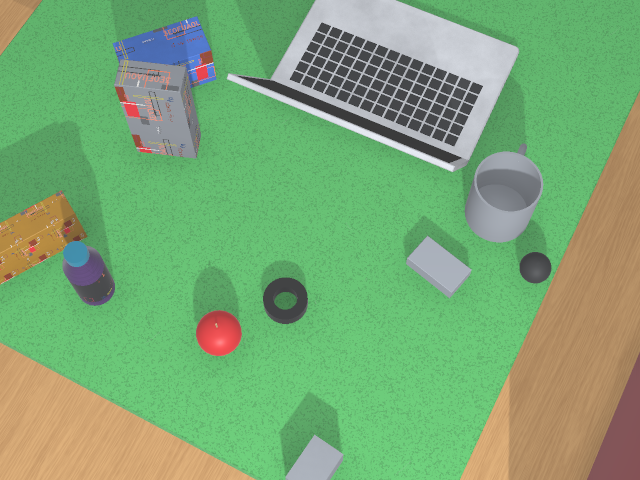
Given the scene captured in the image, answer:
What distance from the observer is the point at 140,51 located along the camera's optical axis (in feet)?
4.745

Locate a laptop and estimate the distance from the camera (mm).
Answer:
(393, 76), 1505 mm

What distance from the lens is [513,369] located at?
6.899 feet

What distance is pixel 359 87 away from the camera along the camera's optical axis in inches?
58.97

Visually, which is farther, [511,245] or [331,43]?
[331,43]

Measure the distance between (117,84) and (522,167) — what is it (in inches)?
21.60

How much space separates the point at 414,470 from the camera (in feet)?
4.242

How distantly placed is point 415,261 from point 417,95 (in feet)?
0.878

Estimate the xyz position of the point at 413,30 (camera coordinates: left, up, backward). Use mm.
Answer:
(-141, 317, -1538)

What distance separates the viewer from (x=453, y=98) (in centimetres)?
149.0

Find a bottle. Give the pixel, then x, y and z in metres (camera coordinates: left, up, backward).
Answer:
(87,273), at (0.295, -0.042, -1.290)

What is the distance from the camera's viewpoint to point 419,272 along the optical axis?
139.0cm

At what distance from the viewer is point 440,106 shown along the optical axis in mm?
1485

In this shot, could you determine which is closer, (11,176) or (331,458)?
(331,458)

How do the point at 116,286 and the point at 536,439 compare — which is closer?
the point at 116,286

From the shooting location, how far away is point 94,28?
1555mm

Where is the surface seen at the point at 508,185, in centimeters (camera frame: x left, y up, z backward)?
(-26.7, 7.7, -144.1)

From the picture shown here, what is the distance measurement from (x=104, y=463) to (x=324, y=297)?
0.861 m

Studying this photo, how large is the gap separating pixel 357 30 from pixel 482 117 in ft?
0.769
